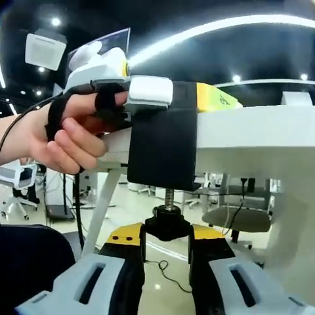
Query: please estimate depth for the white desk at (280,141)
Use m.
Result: Roughly 0.050 metres.
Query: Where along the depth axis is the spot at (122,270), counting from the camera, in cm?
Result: Somewhere near 4.8 centimetres.
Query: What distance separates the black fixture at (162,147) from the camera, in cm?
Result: Close to 9.1 centimetres.
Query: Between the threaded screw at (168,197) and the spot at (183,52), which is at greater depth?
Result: the spot at (183,52)
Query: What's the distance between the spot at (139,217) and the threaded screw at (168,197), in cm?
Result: I get 201.9 centimetres.
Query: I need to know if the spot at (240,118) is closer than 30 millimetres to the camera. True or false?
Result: false
